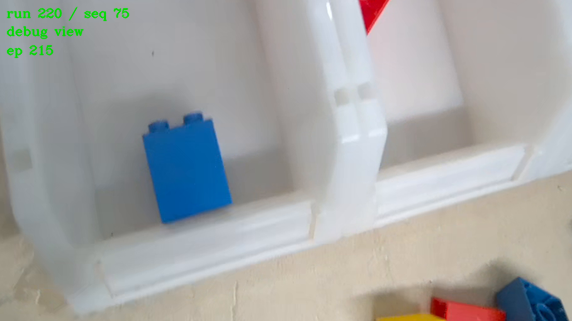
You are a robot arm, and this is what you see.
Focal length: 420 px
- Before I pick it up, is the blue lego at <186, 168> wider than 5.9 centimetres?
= No.
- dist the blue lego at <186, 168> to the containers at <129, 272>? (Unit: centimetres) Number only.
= 4.6
